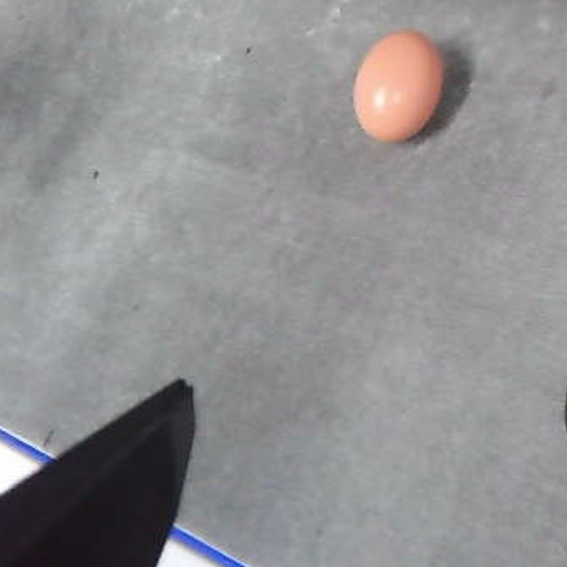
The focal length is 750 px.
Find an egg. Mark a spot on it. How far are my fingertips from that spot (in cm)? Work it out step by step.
Where the fingertips would meet: pixel (385, 401), depth ≈ 12.3 cm
Egg: pixel (402, 73), depth ≈ 36.1 cm
Ahead = object depth - fingertip depth = 36.1 - 12.3 = 23.8 cm
Right of the fingertips ≈ 1.0 cm
Down from the fingertips ≈ -10.1 cm
Total distance = √(ahead² + right² + down²) = √(23.8² + 1.0² + (-10.1)²) = 25.9 cm
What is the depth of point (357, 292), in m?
0.363
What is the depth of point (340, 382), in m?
0.348
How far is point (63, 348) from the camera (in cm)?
41.9
